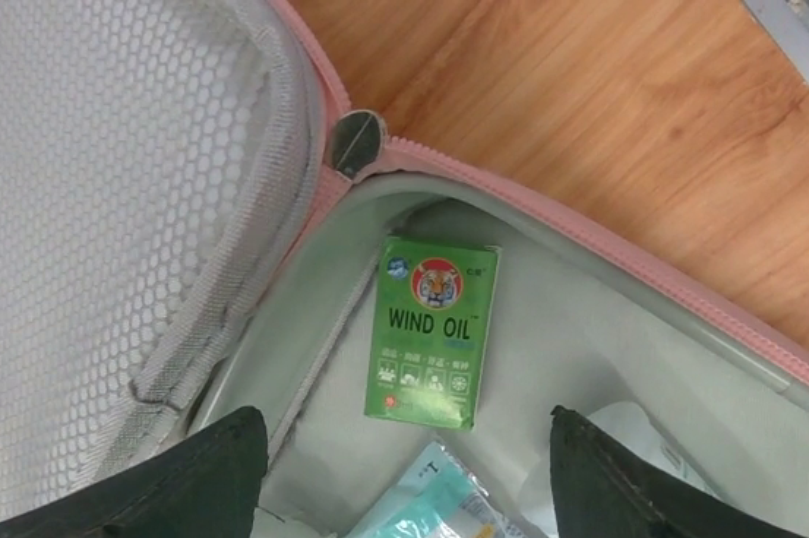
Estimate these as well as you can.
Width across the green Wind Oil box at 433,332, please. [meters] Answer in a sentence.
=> The width of the green Wind Oil box at 433,332 is 0.035 m.
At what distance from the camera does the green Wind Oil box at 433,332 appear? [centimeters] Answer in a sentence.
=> The estimated depth of the green Wind Oil box at 433,332 from the camera is 19.1 cm.
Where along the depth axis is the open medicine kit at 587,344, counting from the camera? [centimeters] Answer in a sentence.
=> In camera coordinates, the open medicine kit at 587,344 has a depth of 20.0 cm.
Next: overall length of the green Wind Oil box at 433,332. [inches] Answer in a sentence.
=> The object referred to as the green Wind Oil box at 433,332 is roughly 2.3 in long.
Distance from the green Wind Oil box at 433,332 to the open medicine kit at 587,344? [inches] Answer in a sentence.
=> The Euclidean distance from the open medicine kit at 587,344 to the green Wind Oil box at 433,332 measures 2.0 in.
